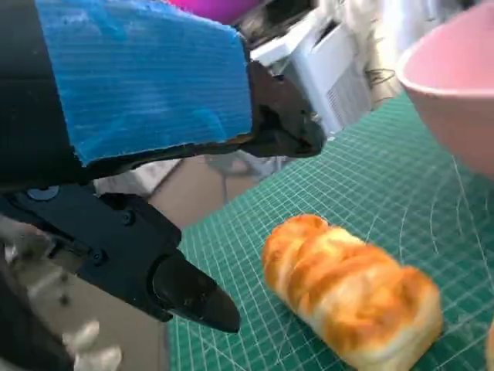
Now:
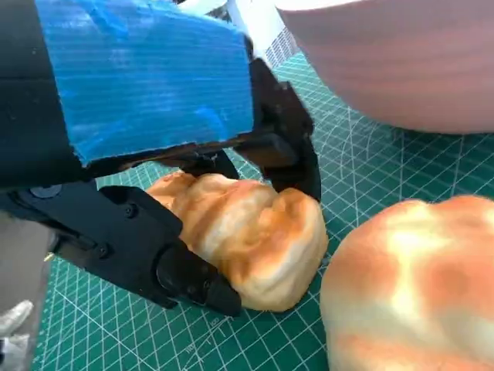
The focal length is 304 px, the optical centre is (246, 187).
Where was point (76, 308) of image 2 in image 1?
[202, 341]
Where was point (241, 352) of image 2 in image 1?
out of view
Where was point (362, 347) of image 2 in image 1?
out of view
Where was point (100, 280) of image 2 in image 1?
hidden
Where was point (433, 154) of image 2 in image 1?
out of view
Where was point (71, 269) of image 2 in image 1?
hidden
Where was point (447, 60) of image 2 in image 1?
out of view
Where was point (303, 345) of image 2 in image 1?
out of view
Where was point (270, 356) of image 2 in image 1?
out of view
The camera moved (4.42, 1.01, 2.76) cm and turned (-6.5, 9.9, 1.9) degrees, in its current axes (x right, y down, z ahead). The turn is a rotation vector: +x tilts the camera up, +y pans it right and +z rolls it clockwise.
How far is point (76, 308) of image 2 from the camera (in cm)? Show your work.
Same point in image 1: (202, 341)
Lens distortion: small
With the camera's turn undone = (202, 341) rotated by (6.5, -9.9, -1.9) degrees = (155, 307)
Parallax in x = 155 − 76 = 79 px
Pixels from centre = 155 − 246 = -91 px
Depth = (focal length × move right − pixels from centre × move ahead) / parallax = (304 × 4.42 − (-91) × 2.76) / 79 = (1343.68 − (-251.16)) / 79 = 1594.84 / 79 = 20.2 cm
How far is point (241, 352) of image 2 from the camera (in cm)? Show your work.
Same point in image 1: out of view, so can't triangulate
Depth by eye ≈ 13.0 cm
